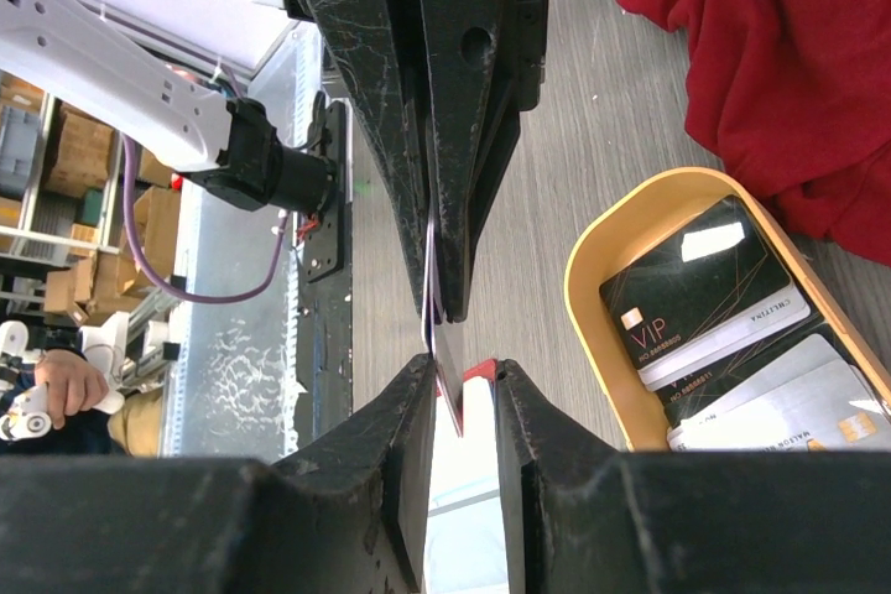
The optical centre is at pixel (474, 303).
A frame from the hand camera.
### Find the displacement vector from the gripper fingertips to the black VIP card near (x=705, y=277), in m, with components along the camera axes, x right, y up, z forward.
(0.116, 0.031, 0.113)

